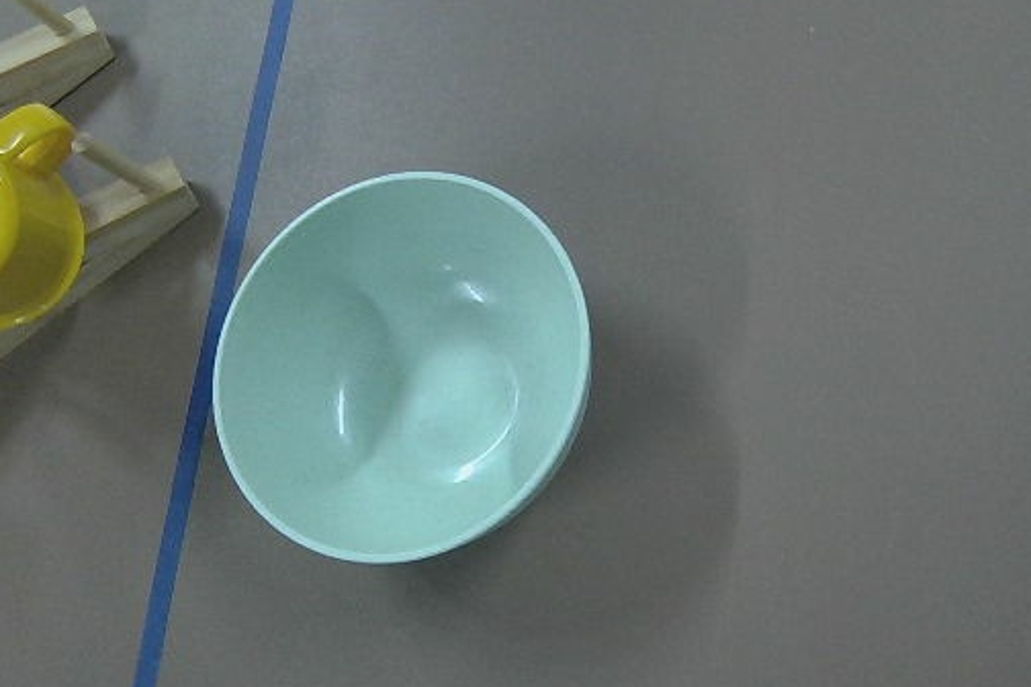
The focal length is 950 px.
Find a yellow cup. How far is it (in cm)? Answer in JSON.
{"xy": [5, 215], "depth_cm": 33.0}
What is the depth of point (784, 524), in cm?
32.8
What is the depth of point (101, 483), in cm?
39.9
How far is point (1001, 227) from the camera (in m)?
0.334
